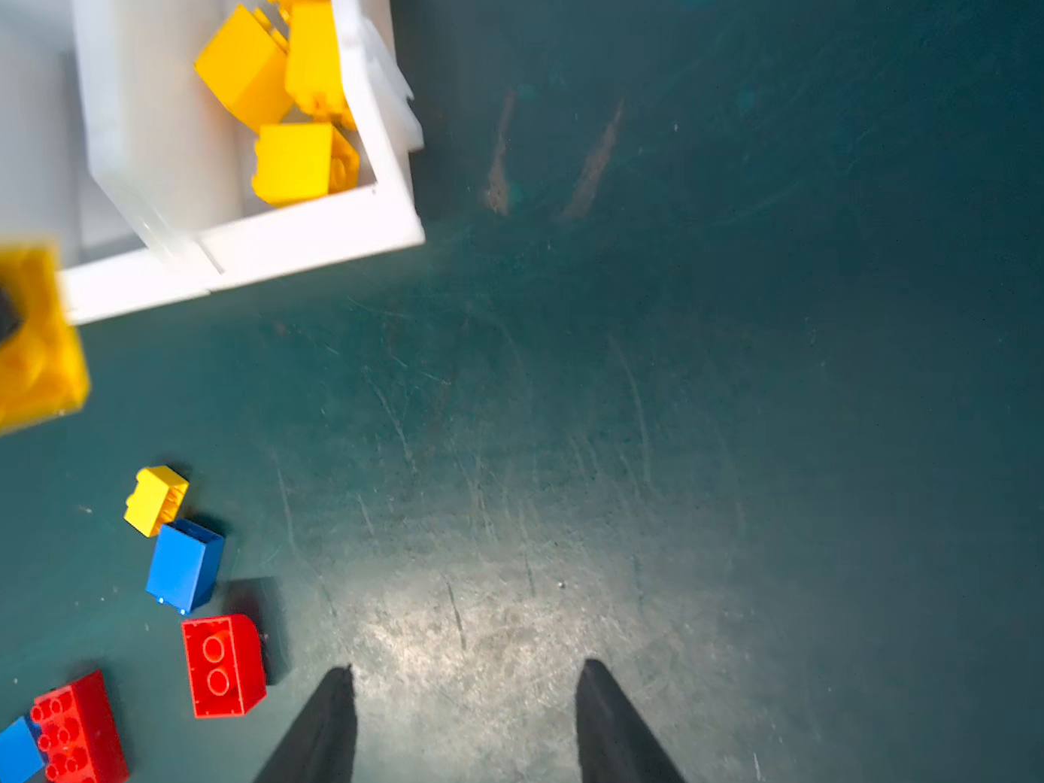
the blue brick at x=188, y=546 est. width: 3.6 cm
camera depth of the yellow brick at x=308, y=164: 23.9 cm
the yellow lego at x=243, y=57 distance from the blue brick at x=188, y=546: 23.8 cm
